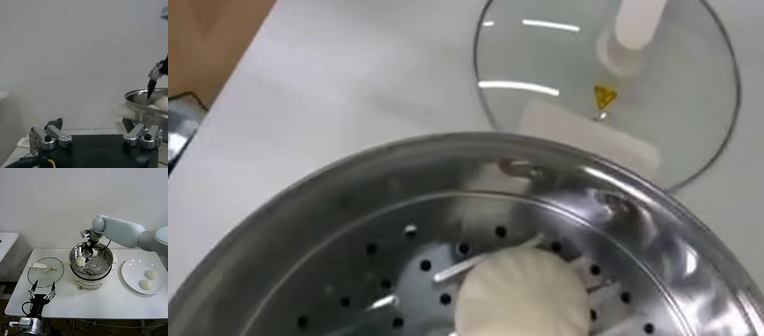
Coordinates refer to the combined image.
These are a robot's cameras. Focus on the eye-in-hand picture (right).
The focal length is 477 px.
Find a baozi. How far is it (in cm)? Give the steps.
Pixel: (523, 319)
Edges: (455, 317), (590, 317)
Size in the image = 590 - 455 = 135 px
True size ≈ 7.0 cm
Depth = focal length * true size / size in the image = 477 * 7.0 / 135 = 24.7 cm
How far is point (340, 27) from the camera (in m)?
0.474
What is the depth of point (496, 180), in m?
0.263
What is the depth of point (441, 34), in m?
0.485
